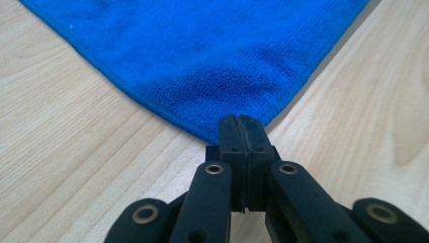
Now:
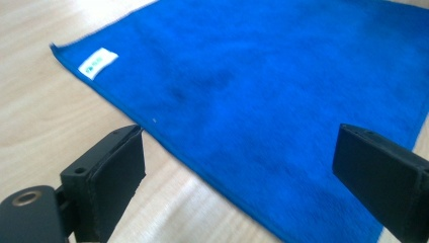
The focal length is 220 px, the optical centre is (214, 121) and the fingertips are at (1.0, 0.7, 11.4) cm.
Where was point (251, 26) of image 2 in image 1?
out of view
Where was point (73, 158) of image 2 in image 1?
[49, 95]
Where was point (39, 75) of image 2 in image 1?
[14, 13]
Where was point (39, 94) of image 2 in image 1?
[15, 32]
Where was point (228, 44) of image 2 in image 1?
out of view
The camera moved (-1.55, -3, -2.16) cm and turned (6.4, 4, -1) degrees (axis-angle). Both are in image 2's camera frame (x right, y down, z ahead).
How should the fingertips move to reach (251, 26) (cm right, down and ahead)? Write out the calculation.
Same point in image 1: out of view, so can't triangulate
Depth by eye ≈ 24.4 cm
Right of the camera = (x - centre x) * depth / focal length = (251 - 214) * 24.4 / 220 = 4.1 cm
Down from the camera = (y - centre y) * depth / focal length = (26 - 121) * 24.4 / 220 = -10.5 cm
Offset = (right, down, depth) - fingertips = (4.1, -10.5, 24.4) - (1.0, 0.7, 11.4) = (3.1, -11.2, 13.0) cm
Is that point where the fingertips would close? no
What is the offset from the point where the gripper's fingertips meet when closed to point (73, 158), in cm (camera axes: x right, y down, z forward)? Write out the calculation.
Same point in image 1: (49, 95)
Lens distortion: small
Corrected for the turn = (49, 95) rotated by (-6.4, -4, 1) degrees = (25, 116)
Parallax in x = 25 - 73 = -48 px
Pixels from centre = 25 - 214 = -189 px
Depth = (focal length * move right - pixels from centre * move ahead) / parallax = (220 * (-1.55) - (-189) * (-2.16)) / (-48) = (-341 - 408.24) / (-48) = -749.24 / (-48) = 15.6 cm
Right of the camera = (x - centre x) * depth / focal length = (73 - 214) * 15.6 / 220 = -10.0 cm
Down from the camera = (y - centre y) * depth / focal length = (158 - 121) * 15.6 / 220 = 2.6 cm
Offset = (right, down, depth) - fingertips = (-10.0, 2.6, 15.6) - (1.0, 0.7, 11.4) = (-11.0, 1.9, 4.2) cm
Is that point where the fingertips would close? no
